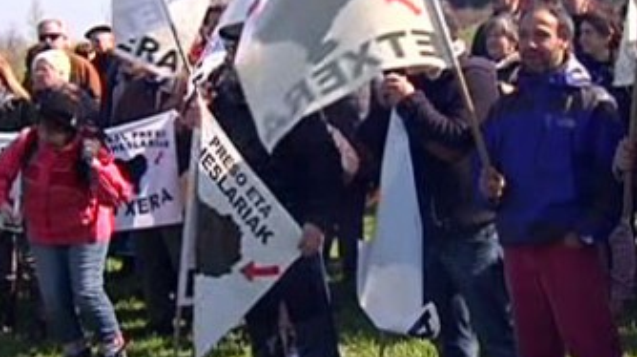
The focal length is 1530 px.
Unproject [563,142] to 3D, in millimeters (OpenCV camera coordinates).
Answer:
(977, -144, 6072)

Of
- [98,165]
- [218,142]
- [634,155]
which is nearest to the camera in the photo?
[634,155]

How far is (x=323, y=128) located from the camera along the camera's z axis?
7005 mm

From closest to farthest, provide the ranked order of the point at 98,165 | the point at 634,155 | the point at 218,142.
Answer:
the point at 634,155 → the point at 218,142 → the point at 98,165

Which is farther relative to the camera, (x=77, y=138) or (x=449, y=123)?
(x=77, y=138)

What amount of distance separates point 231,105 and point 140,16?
30.4 inches

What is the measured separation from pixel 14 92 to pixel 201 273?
3914 mm

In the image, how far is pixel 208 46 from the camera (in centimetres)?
796

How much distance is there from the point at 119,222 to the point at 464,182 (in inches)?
135

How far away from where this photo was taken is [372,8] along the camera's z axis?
574 centimetres

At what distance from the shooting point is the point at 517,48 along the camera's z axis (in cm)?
680

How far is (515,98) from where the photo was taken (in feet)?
20.6

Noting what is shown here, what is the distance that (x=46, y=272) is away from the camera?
29.4 ft

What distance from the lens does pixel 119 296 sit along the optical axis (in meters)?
11.5

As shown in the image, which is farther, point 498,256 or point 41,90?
point 41,90

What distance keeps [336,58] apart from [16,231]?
16.9ft

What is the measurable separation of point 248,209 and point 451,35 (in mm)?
1462

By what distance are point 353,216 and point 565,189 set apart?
7.78 feet

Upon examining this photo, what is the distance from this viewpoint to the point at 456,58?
594cm

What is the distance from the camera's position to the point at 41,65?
9.32 m

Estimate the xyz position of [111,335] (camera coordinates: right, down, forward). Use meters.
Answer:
(-1.20, 0.90, 8.91)

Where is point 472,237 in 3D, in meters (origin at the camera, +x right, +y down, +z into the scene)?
(0.68, 0.26, 6.79)

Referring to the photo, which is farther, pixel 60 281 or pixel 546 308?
pixel 60 281
